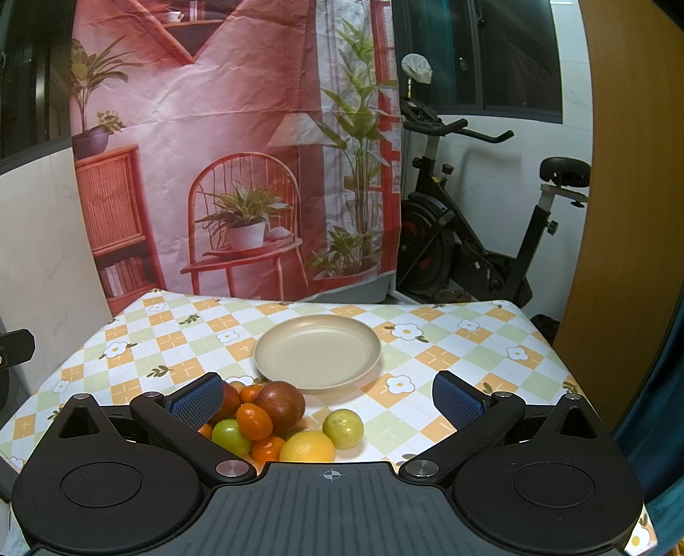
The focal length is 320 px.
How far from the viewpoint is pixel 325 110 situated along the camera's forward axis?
109.0 cm

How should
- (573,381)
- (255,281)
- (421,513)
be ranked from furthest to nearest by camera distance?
(255,281), (573,381), (421,513)

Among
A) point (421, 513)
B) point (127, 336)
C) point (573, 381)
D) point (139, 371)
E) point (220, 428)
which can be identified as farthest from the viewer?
point (127, 336)

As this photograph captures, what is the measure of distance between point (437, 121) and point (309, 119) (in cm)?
62.2

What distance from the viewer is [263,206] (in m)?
1.08

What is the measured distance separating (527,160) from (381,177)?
0.68 metres

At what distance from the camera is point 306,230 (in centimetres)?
121.8

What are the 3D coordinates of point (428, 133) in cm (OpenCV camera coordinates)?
(33.2, -55.4, 111.8)

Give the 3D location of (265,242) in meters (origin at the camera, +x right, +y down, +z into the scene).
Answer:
(-0.271, -0.128, 1.130)

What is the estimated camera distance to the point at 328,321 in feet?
1.86

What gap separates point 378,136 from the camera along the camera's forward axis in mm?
1259

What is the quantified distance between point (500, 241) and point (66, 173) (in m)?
1.91

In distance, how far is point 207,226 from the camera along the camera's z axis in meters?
0.99

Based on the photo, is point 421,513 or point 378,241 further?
point 378,241

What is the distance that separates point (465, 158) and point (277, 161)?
0.98 m

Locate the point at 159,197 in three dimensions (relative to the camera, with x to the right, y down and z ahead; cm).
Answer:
(-55.6, -25.6, 85.9)

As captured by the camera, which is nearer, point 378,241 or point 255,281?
point 255,281

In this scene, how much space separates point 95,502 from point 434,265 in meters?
1.54

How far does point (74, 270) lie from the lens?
3.126 ft

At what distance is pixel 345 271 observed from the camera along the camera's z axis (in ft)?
4.55

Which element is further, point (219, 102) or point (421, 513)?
point (219, 102)

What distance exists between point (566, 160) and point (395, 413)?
0.92 m

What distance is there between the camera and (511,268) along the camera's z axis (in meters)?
1.14
